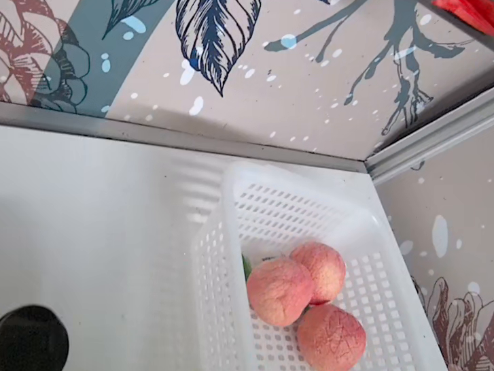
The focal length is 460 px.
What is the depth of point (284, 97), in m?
0.637
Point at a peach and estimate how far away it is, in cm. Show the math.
Pixel: (330, 333)
Edge pixels: (313, 368), (346, 311)
Size in the image = sqrt((346 - 313)^2 + (368 - 311)^2) = 66 px
Physical size: about 6.6 cm
Distance from the camera = focal length * physical size / size in the image = 460 * 6.6 / 66 = 46.0 cm
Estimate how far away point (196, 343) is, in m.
0.439
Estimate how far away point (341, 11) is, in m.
0.520
